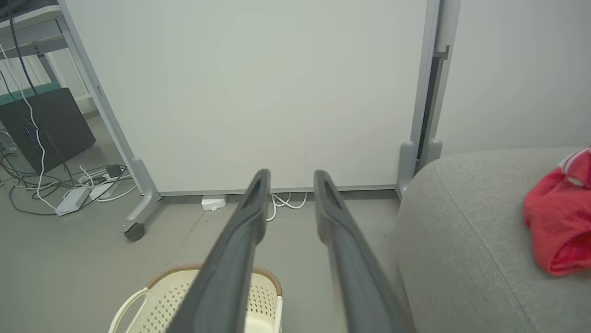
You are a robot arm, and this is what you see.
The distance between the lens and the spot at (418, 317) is 35.0 cm.
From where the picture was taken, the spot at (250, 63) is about 62.3 cm away.
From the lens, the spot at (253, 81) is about 64.8 cm away.
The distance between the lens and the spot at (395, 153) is 71.4 cm.
